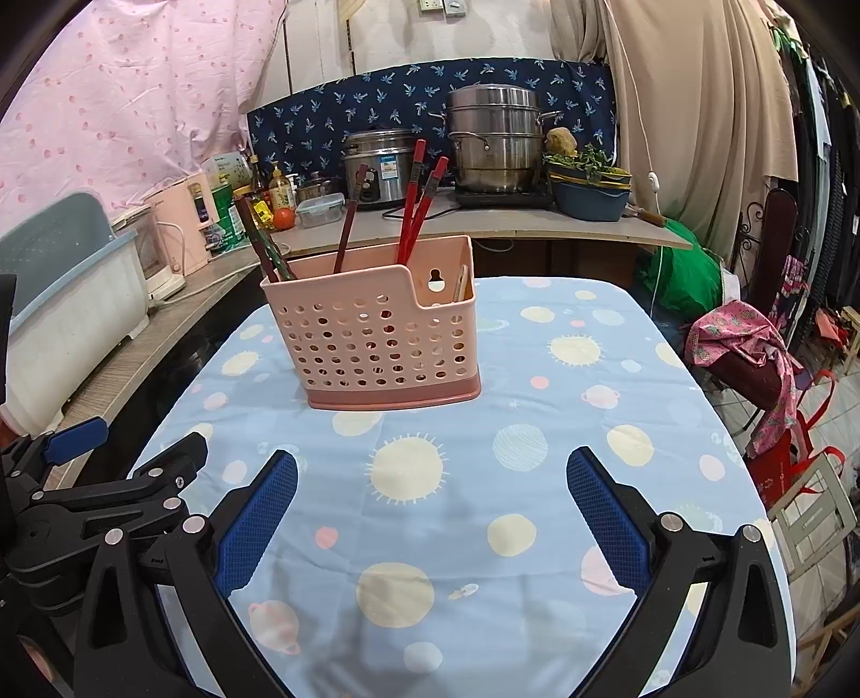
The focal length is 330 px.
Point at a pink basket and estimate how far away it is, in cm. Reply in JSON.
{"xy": [371, 337], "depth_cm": 28.0}
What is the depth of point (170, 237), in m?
0.56
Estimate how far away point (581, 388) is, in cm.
31.4
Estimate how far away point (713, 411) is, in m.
0.26
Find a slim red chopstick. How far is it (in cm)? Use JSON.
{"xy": [437, 175], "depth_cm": 24.9}
